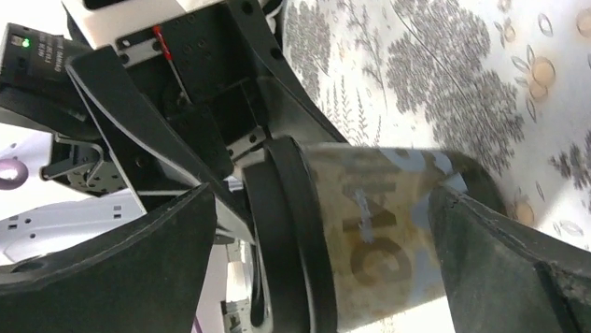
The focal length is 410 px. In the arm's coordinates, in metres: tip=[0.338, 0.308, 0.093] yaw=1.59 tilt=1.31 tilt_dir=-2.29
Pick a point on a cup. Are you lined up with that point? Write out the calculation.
Cup: at (382, 238)
Spot straight below the gripper: (322, 188)
Error right in the image ≈ 0.008 m
Error up in the image ≈ -0.020 m
Image right, in the arm's axes = (cos(yaw), sin(yaw)) = (cos(1.59), sin(1.59)) = (-0.019, 1.000)
Image up, in the arm's axes = (-sin(yaw), cos(yaw)) = (-1.000, -0.019)
Move = error right × image right + error up × image up = 0.008 × (-0.019, 1.000) + (-0.020) × (-1.000, -0.019) = (0.020, 0.008) m
New position = tip + move = (0.338, 0.308) + (0.020, 0.008) = (0.358, 0.316) m
Length of the move = √(0.020² + 0.008²) = 0.022 m
Lined up (within 0.02 m)? 0.022 ≥ 0.02, so no
